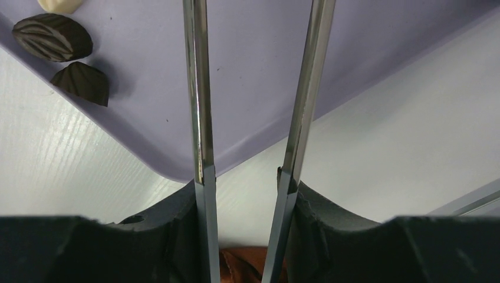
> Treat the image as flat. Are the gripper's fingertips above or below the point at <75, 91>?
below
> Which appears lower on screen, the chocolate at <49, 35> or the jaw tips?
the jaw tips
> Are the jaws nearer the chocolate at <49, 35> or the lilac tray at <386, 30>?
lilac tray
